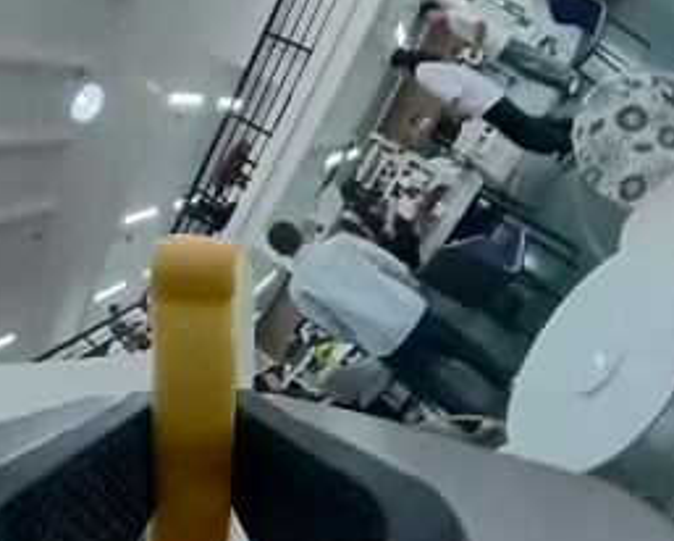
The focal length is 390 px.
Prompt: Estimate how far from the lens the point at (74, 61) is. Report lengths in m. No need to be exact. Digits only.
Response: 4.24

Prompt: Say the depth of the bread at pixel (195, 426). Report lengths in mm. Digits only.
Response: 100

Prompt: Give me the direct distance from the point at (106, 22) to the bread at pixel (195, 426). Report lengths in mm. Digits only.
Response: 6419

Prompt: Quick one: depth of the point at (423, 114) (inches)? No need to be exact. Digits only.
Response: 293

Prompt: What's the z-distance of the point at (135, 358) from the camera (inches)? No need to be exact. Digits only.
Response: 148

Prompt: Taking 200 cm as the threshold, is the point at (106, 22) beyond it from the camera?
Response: Yes

